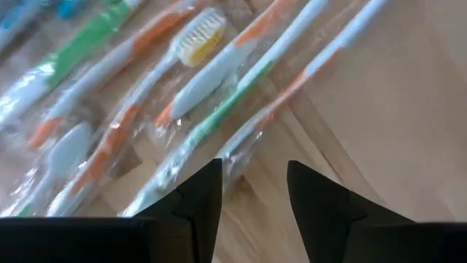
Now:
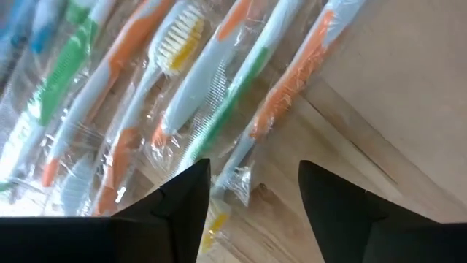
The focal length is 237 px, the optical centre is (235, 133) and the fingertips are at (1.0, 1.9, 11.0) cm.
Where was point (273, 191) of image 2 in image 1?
[250, 182]
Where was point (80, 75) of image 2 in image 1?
[101, 48]
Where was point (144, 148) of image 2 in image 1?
[144, 126]
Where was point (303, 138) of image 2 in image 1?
[285, 142]
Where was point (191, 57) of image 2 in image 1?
[208, 55]
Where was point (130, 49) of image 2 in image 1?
[155, 36]
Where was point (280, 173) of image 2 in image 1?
[259, 168]
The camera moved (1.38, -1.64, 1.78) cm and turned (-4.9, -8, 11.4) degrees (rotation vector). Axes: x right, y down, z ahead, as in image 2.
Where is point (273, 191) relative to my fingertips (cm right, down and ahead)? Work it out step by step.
Same point in image 1: (250, 182)
Lens distortion: small
With the camera's turn undone = (250, 182) rotated by (4.9, 8, -11.4) degrees = (291, 155)
Parallax in y = 155 − 191 = -36 px
Pixels from centre = 155 − 133 = 22 px
Depth = (focal length × move down − pixels from centre × move ahead) ÷ parallax = (237 × (-1.64) − 22 × 1.78) ÷ (-36) = (-388.68 − 39.16) ÷ (-36) = -427.84 ÷ (-36) = 11.9 cm
Right of the camera = (x − centre x) × depth ÷ focal length = (273 − 235) × 11.9 ÷ 237 = 1.9 cm
Down from the camera = (y − centre y) × depth ÷ focal length = (191 − 133) × 11.9 ÷ 237 = 2.9 cm
Offset = (right, down, depth) − fingertips = (1.9, 2.9, 11.9) − (1.0, 1.9, 11.0) = (0.9, 1.0, 0.9) cm
Between the fingers? maybe
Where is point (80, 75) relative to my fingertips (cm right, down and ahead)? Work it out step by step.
Same point in image 1: (101, 48)
Lens distortion: small
With the camera's turn undone = (101, 48) rotated by (4.9, 8, -11.4) degrees = (123, 56)
Parallax in x = 123 − 80 = 43 px
Pixels from centre = 123 − 235 = -112 px
Depth = (focal length × move right − pixels from centre × move ahead) ÷ parallax = (237 × 1.38 − (-112) × 1.78) ÷ 43 = (327.06 − (-199.36)) ÷ 43 = 526.42 ÷ 43 = 12.2 cm
Right of the camera = (x − centre x) × depth ÷ focal length = (80 − 235) × 12.2 ÷ 237 = -8.0 cm
Down from the camera = (y − centre y) × depth ÷ focal length = (75 − 133) × 12.2 ÷ 237 = -3.0 cm
Offset = (right, down, depth) − fingertips = (-8.0, -3.0, 12.2) − (1.0, 1.9, 11.0) = (-9.0, -4.9, 1.2) cm
Between the fingers? no
